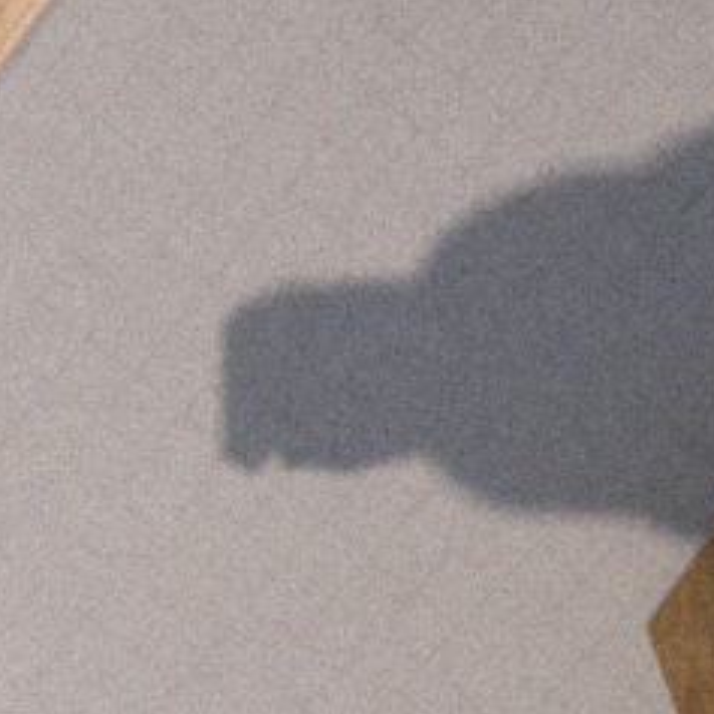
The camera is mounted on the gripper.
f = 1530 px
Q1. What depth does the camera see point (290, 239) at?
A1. The distance between the camera and point (290, 239) comes out to 26.0 cm.

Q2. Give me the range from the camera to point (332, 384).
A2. From the look of it, point (332, 384) is 26.7 cm from the camera.

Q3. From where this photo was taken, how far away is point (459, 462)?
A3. From the viewpoint of this photo, point (459, 462) is 27.1 cm away.

